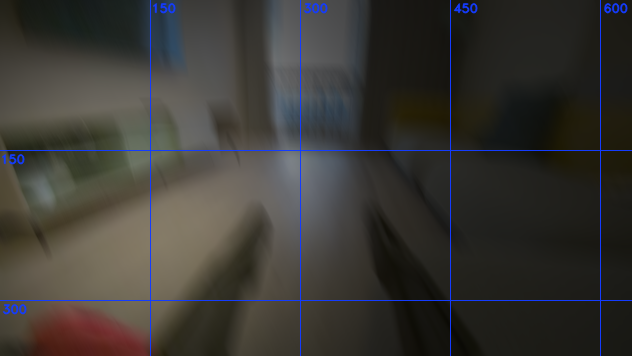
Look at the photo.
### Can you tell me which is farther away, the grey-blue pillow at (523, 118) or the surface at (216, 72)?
The surface at (216, 72) is the farther one.

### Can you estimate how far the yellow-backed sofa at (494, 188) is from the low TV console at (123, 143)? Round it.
About 1.8 metres apart.

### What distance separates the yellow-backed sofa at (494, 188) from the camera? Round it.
About 0.9 metres.

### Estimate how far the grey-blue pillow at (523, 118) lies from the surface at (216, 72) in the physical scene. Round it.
Roughly 2.9 metres.

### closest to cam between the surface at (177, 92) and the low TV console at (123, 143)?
The low TV console at (123, 143), I think.

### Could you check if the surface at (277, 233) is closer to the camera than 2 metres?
yes

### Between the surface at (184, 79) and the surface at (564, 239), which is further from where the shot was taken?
The farther one is the surface at (184, 79).

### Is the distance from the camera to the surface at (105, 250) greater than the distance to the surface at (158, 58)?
no

